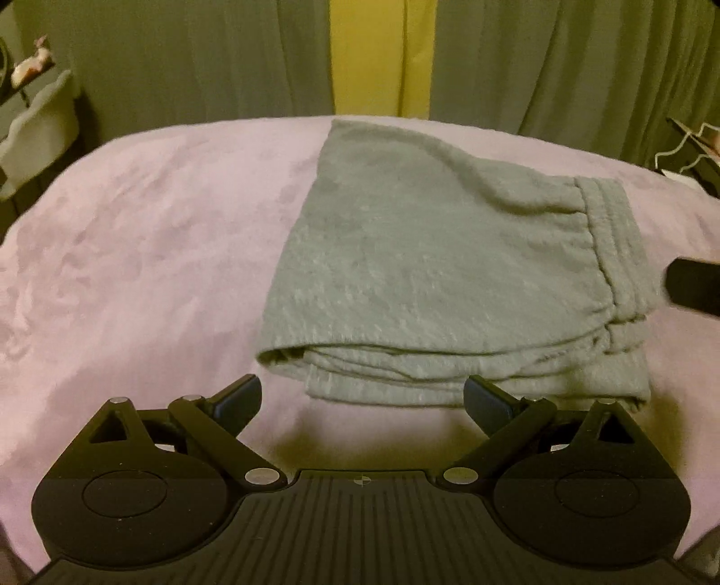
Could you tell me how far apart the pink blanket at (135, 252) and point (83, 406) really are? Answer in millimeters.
about 184 mm
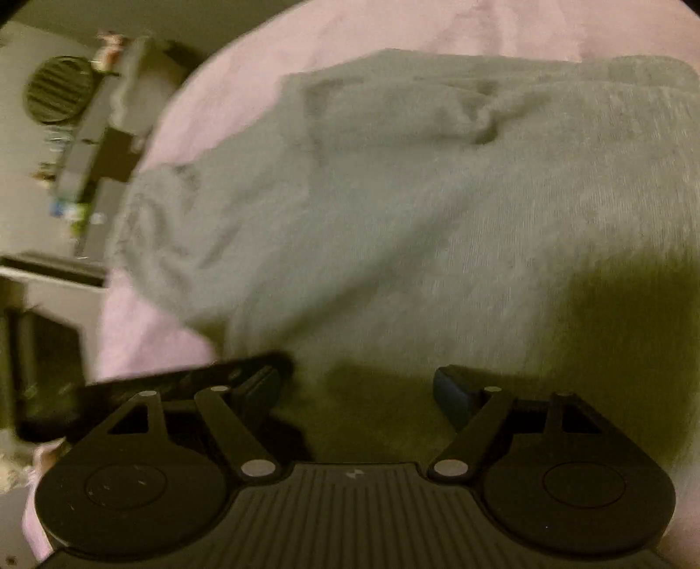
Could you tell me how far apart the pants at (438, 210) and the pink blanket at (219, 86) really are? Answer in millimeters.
about 448 mm
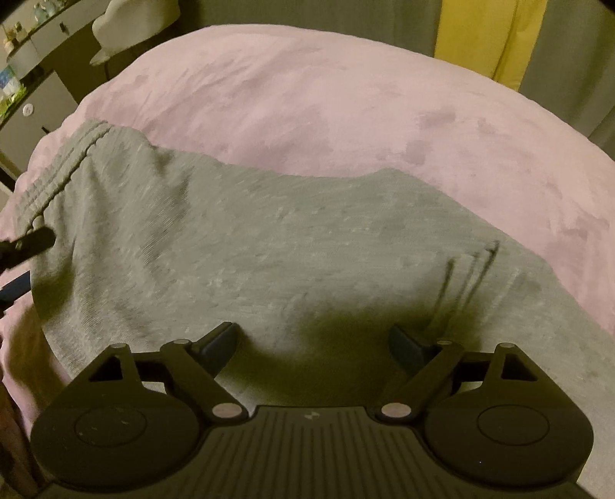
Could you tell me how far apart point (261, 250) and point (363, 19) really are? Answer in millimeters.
about 1117 mm
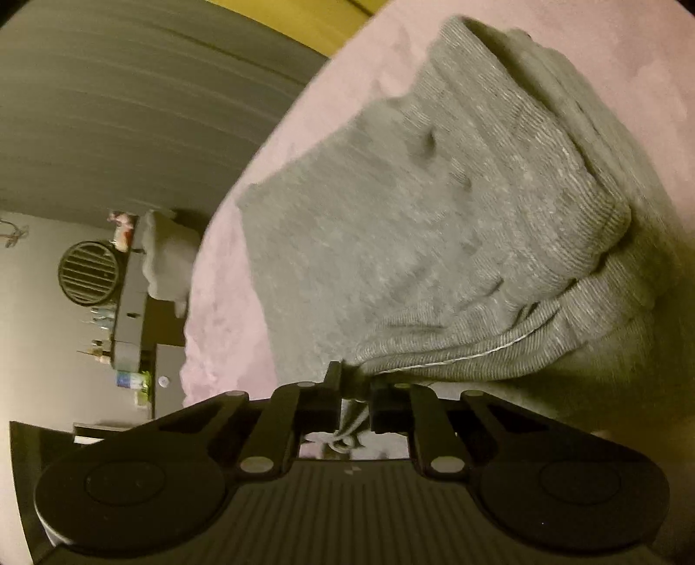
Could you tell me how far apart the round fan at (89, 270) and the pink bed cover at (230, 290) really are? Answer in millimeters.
about 2040 mm
